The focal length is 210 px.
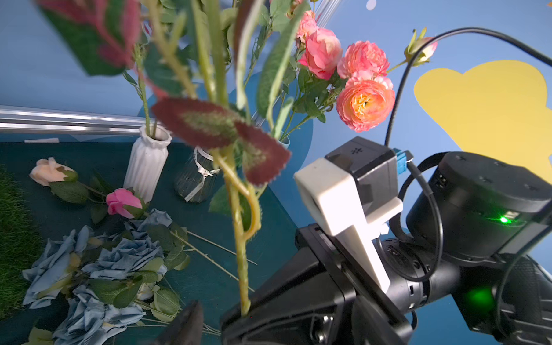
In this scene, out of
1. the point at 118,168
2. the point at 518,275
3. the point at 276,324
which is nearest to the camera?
the point at 276,324

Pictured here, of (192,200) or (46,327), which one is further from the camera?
(192,200)

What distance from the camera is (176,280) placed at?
0.394m

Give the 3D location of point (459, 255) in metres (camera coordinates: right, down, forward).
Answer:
(0.131, 0.055, 0.142)

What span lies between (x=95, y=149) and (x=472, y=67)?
0.864m

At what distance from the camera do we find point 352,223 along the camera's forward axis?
0.115 meters

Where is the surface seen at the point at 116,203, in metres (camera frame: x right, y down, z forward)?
(-0.265, 0.049, 0.341)

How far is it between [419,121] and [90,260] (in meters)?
0.717

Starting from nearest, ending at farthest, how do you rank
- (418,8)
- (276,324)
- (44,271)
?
(276,324) → (44,271) → (418,8)

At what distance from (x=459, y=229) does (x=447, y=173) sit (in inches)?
1.44

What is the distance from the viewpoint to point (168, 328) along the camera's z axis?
67 mm

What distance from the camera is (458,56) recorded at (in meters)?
0.490

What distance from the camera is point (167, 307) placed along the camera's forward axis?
330mm

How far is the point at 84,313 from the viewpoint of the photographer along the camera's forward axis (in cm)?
24.7

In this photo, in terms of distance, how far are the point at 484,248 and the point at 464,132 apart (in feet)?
1.645

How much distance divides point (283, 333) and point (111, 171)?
1.716ft

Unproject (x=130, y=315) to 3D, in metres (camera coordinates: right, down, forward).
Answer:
(-0.198, 0.183, 0.271)

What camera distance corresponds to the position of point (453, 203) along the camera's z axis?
14.1 centimetres

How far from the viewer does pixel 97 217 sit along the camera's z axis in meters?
0.371

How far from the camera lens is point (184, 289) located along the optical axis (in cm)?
39.2

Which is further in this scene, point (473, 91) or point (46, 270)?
point (473, 91)

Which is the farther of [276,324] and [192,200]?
[192,200]

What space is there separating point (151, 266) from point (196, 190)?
234 mm
